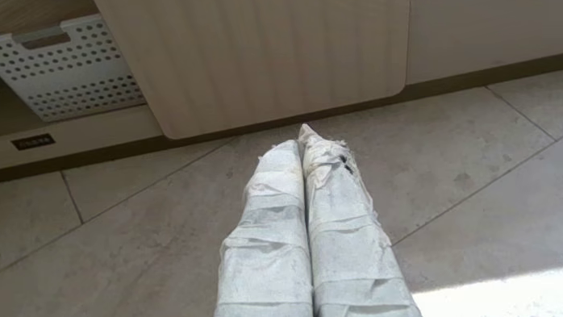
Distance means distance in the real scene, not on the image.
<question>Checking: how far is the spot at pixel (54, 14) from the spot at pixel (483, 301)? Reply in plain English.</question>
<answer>The direct distance between the spot at pixel (54, 14) and the spot at pixel (483, 301) works out to 74.3 cm.</answer>
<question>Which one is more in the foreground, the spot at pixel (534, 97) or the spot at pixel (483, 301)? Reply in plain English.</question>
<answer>Between the spot at pixel (534, 97) and the spot at pixel (483, 301), the lens is nearest to the spot at pixel (483, 301).</answer>
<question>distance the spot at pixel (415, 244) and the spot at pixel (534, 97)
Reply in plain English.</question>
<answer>The straight-line distance between the spot at pixel (415, 244) and the spot at pixel (534, 97) is 34.3 cm.</answer>
